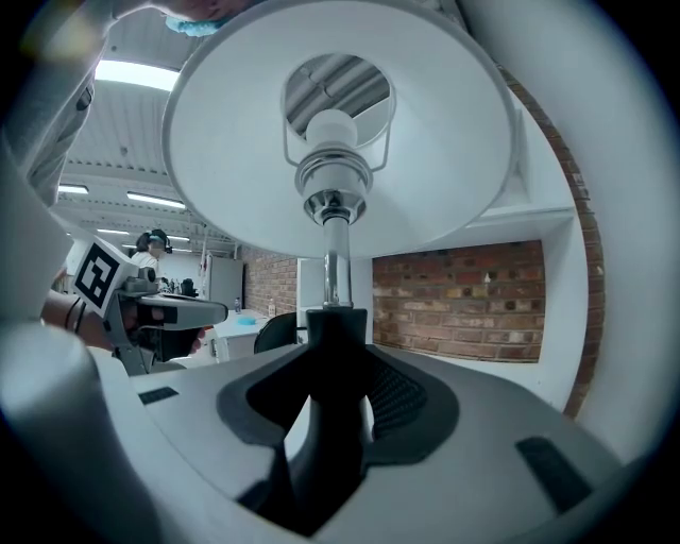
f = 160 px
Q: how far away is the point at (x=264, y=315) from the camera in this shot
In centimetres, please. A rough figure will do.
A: 176 cm
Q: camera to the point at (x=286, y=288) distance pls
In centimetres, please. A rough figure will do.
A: 145 cm
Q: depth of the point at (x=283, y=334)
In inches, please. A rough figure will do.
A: 29 in
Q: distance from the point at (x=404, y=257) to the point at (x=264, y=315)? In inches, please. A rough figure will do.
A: 67 in
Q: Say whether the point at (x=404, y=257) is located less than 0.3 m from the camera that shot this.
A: no
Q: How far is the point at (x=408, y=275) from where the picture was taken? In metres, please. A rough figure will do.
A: 0.71 m
